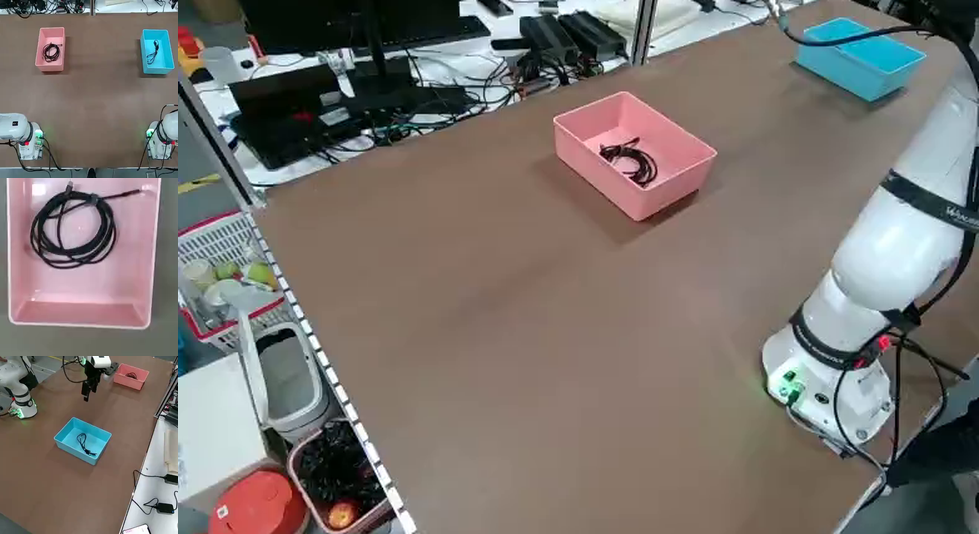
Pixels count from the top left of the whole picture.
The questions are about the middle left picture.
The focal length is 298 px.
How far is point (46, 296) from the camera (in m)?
0.612
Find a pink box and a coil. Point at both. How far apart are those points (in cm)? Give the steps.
Pink box: at (78, 311), depth ≈ 56.6 cm
Coil: at (74, 225), depth ≈ 57.8 cm
Offset in the image plane ≈ 16.7 cm
Depth offset = 57.8 − 56.6 = 1.2 cm
Distance = √(offset in the image plane² + depth offset²) = √(16.7² + 1.2²) = 16.7 cm
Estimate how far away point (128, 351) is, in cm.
61.9
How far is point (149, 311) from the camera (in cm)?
51.0
